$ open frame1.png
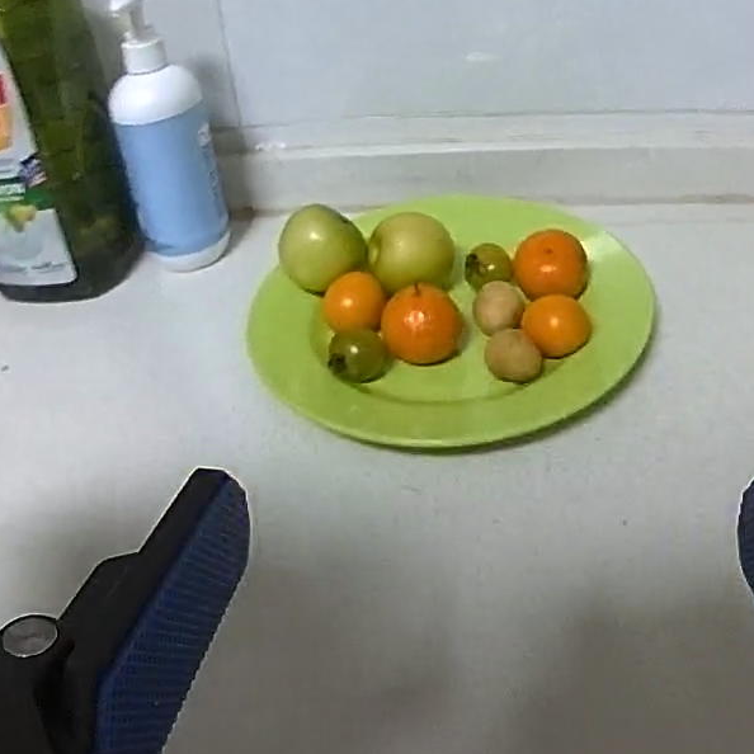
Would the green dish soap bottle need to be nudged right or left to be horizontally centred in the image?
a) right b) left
a
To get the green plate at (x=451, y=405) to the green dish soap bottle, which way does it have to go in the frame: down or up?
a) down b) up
b
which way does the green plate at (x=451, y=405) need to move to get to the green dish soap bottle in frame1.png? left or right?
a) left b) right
a
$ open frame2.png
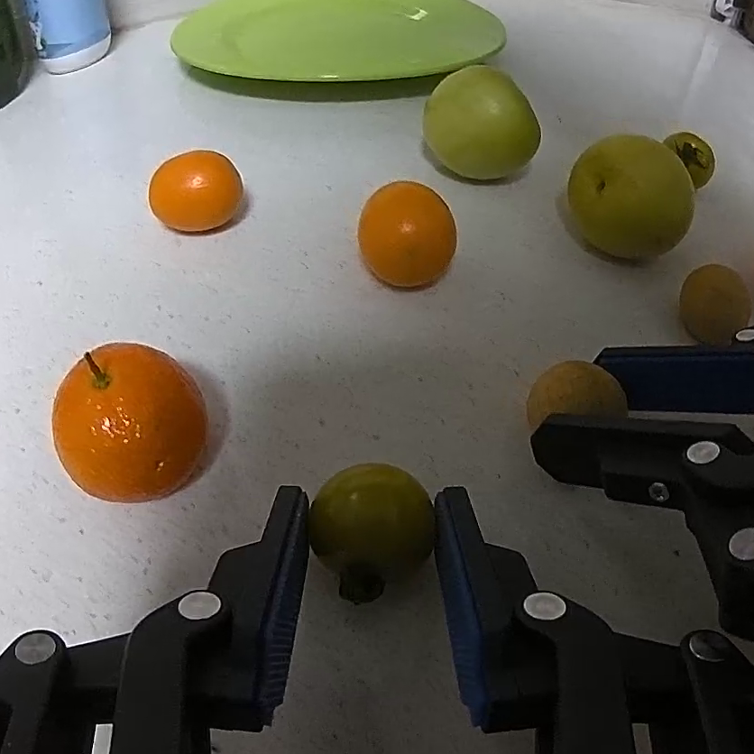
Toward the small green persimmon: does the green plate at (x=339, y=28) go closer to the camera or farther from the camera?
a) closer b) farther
a
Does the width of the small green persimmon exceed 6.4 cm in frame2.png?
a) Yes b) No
b
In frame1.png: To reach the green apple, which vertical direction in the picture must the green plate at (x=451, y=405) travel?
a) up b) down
a
